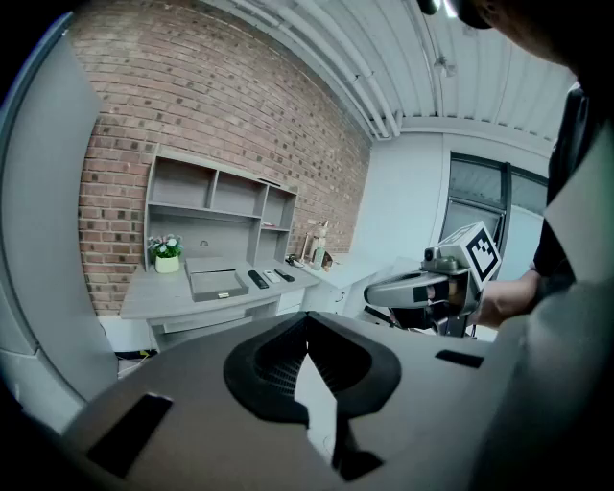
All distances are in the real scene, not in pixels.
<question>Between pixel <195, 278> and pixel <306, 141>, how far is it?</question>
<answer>They're about 1310 millimeters apart.</answer>
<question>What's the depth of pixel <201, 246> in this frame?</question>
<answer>About 783 millimeters from the camera.</answer>
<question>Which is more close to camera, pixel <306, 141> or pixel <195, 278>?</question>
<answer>I'd say pixel <195, 278>.</answer>
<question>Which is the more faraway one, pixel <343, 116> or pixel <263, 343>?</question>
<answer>Pixel <343, 116> is more distant.</answer>
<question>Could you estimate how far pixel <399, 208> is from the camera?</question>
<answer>Estimated at 1798 millimeters.</answer>
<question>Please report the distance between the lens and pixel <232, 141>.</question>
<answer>Its depth is about 731 millimeters.</answer>
